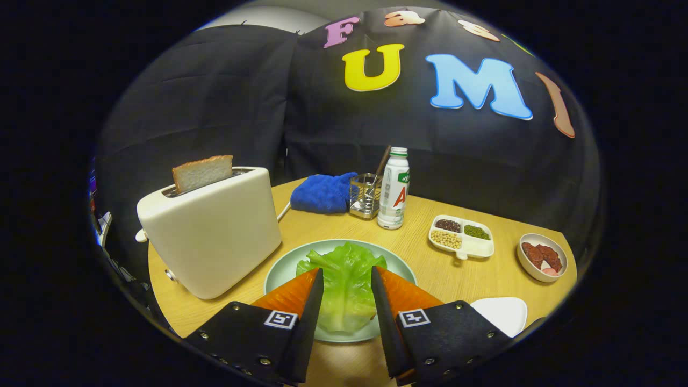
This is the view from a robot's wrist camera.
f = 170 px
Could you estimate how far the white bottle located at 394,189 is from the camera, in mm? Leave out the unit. 356
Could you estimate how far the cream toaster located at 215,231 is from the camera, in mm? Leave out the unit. 158
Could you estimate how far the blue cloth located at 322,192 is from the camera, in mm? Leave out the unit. 458
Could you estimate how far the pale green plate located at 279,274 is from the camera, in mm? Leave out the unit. 206
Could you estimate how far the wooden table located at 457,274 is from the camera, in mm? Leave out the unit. 220
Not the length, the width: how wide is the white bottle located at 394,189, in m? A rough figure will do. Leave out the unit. 0.06
